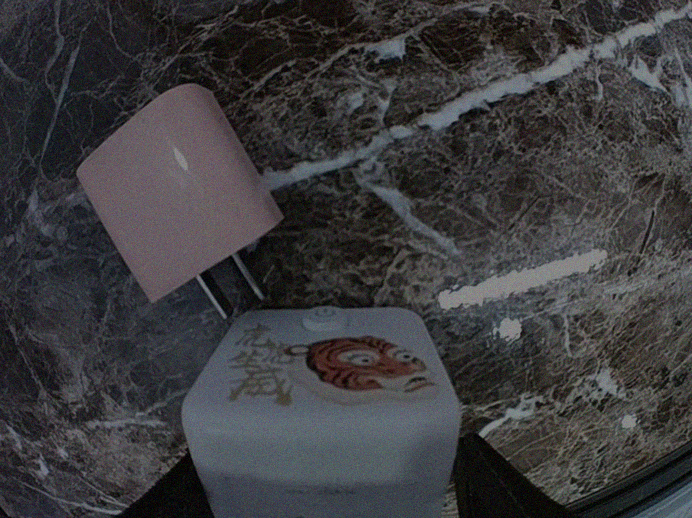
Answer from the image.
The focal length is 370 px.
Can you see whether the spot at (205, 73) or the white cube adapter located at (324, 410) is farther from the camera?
The spot at (205, 73)
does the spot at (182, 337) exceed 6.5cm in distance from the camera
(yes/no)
Yes
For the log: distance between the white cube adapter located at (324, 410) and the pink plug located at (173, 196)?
~5.8cm
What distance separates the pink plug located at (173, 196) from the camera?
~8.0cm
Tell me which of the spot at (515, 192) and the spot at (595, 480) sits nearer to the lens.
The spot at (515, 192)
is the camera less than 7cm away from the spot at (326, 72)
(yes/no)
No
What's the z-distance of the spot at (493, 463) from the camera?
~7.2cm
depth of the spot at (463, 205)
~10.5cm
